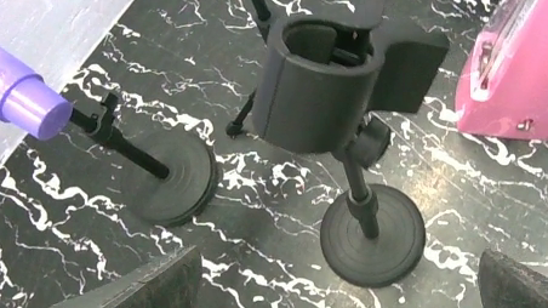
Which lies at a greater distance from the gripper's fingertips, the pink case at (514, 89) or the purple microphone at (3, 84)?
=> pink case
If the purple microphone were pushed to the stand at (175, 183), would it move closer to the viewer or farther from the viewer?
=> farther
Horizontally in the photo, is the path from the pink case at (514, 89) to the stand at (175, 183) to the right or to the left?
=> left
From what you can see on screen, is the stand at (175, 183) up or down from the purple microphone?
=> down
